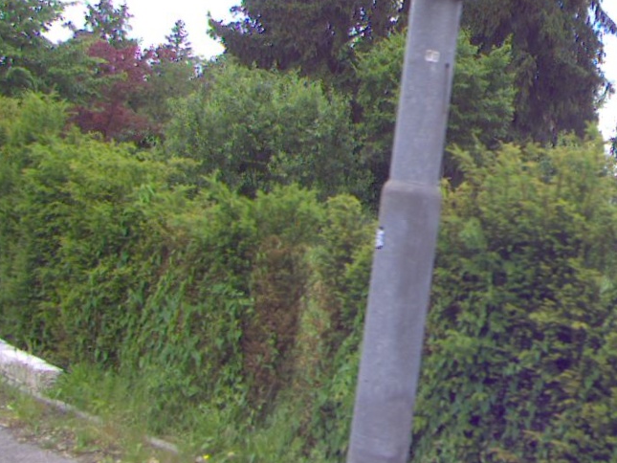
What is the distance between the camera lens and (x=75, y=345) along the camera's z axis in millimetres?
8267

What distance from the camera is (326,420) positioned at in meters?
5.80

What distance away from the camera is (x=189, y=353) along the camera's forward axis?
6.90 meters

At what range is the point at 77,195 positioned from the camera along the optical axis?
8.41m

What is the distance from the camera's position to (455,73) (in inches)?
137

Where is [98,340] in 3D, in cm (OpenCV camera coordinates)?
(-159, 84, 806)

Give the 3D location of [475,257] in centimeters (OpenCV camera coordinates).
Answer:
(88, 13, 496)

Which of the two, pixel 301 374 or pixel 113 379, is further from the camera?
pixel 113 379

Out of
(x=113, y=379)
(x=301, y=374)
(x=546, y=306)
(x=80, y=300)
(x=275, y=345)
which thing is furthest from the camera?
(x=80, y=300)

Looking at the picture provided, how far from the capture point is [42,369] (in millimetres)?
8150

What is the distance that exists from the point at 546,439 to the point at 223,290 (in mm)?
2809

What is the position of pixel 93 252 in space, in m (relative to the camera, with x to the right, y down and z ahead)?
(-1.65, 0.17, 8.28)

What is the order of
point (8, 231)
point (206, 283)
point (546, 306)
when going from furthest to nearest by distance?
1. point (8, 231)
2. point (206, 283)
3. point (546, 306)

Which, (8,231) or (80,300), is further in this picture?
(8,231)

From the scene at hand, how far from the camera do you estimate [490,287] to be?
488 cm

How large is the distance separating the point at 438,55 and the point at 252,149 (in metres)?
17.9

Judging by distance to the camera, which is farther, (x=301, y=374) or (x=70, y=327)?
(x=70, y=327)

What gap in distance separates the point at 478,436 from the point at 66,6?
20.0 m

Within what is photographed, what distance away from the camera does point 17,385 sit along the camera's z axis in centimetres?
795

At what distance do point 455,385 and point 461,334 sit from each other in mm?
267

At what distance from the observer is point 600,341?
435 cm

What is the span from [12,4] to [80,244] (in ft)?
52.4

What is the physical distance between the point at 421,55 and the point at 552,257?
1.77m
